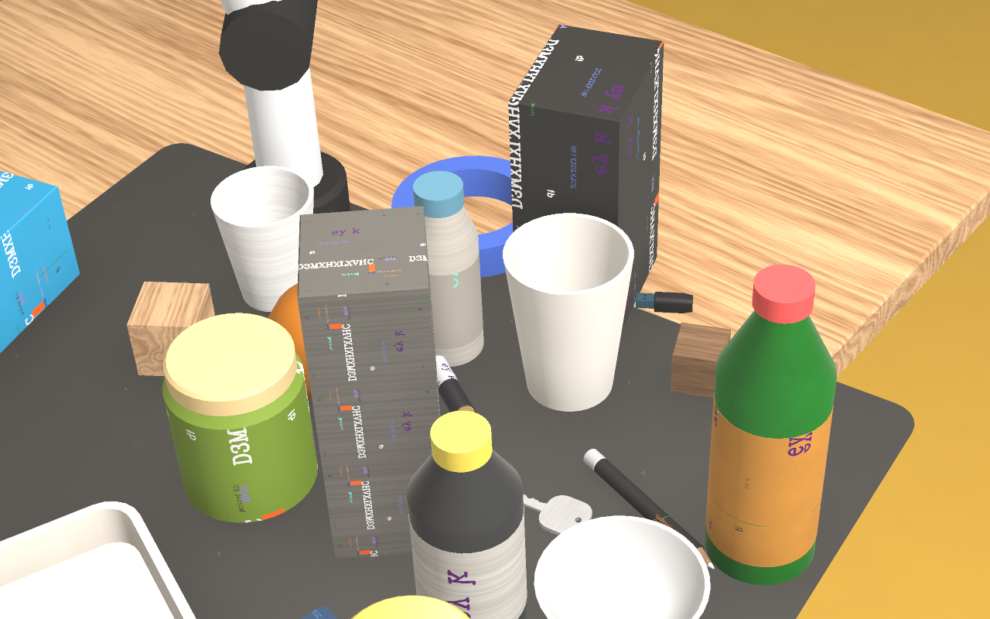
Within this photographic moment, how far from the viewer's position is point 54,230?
1118 mm

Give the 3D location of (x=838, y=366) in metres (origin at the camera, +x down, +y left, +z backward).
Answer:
(0.037, -0.221, -1.088)

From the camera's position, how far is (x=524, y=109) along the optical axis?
994 millimetres

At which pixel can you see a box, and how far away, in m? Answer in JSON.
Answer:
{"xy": [592, 137], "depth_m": 0.989}

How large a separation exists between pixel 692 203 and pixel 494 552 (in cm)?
42.1

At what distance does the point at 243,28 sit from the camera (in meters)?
1.064

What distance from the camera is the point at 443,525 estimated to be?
837 mm

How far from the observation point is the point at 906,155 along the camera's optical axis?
1.230m

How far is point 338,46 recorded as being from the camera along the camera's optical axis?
1374 mm

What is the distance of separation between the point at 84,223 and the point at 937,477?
1.035 metres

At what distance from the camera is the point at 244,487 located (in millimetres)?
951

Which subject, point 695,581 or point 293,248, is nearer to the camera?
point 695,581

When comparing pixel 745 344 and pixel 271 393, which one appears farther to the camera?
pixel 271 393

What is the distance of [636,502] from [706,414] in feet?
0.305

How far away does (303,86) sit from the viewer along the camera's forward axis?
111.6 centimetres

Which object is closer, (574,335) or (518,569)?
(518,569)

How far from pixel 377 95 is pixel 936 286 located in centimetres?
101.2

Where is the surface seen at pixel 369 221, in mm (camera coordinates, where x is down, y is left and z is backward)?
(-45, 65, -872)

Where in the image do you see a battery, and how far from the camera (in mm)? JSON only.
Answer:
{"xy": [451, 388], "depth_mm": 1037}
